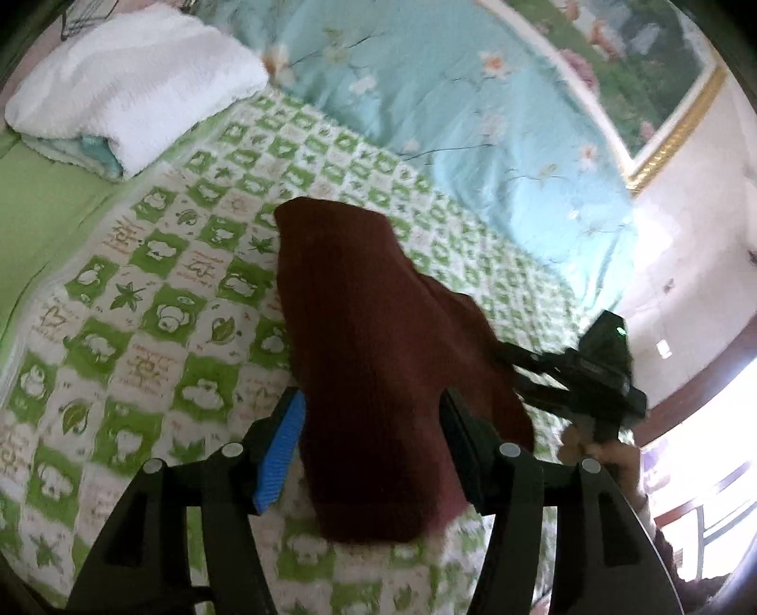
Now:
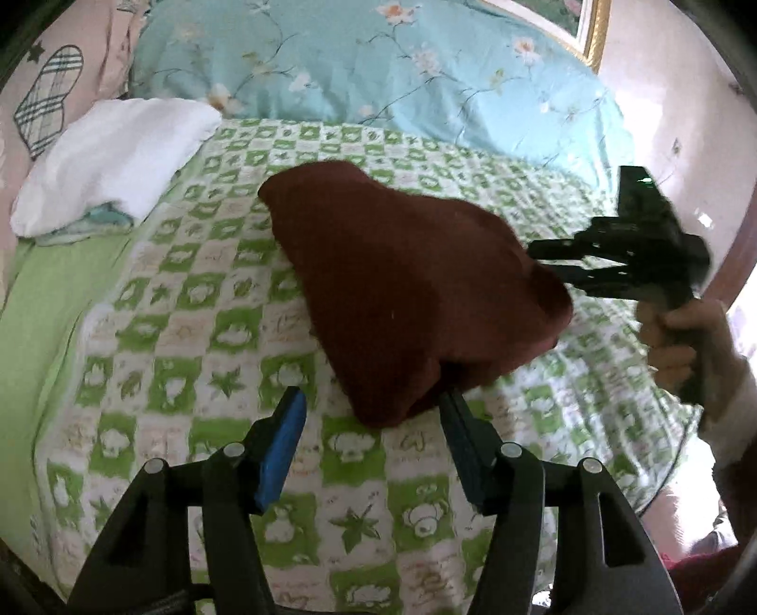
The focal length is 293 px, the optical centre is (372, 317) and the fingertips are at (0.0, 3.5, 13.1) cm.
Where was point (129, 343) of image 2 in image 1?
[78, 360]
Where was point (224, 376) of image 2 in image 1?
[186, 448]
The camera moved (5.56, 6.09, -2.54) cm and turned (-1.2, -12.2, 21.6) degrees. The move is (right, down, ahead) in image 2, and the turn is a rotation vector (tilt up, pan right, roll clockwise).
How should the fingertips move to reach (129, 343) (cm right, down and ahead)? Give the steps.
Same point in image 1: (78, 360)
Lens distortion: too large to triangulate
Depth by eye ≈ 16.7 cm
Right of the camera ≈ -18.7 cm
Down from the camera ≈ 2.0 cm
Offset = (right, down, depth) - fingertips = (-18.7, 2.0, 16.7) - (0.0, 3.5, 13.1) = (-18.7, -1.5, 3.6) cm
Would closing now pinch that exact spot? no
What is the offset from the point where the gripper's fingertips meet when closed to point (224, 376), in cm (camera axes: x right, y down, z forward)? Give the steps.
Same point in image 1: (186, 448)
Lens distortion: too large to triangulate
Depth by eye ≈ 17.4 cm
Right of the camera ≈ -9.8 cm
Down from the camera ≈ 3.9 cm
Offset = (right, down, depth) - fingertips = (-9.8, 3.9, 17.4) - (0.0, 3.5, 13.1) = (-9.8, 0.4, 4.3) cm
Would closing now pinch that exact spot? no
